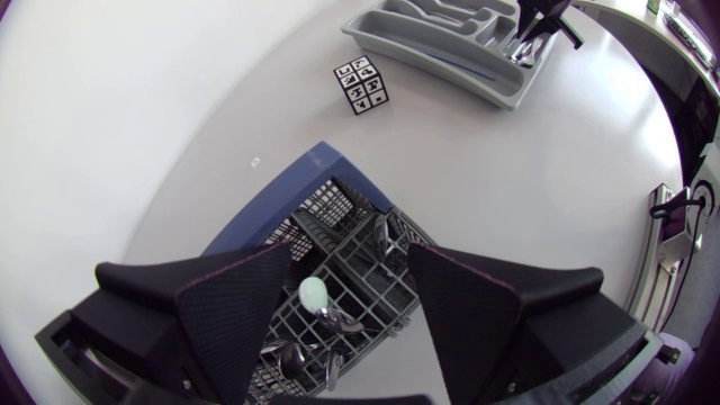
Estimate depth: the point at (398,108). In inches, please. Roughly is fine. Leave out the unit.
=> 15
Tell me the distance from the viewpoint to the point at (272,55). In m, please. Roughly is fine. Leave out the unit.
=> 0.60
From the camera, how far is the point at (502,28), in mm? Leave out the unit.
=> 361
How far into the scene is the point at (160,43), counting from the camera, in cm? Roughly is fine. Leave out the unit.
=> 39
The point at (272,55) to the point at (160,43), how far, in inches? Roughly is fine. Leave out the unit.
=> 12
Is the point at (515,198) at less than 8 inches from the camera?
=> no
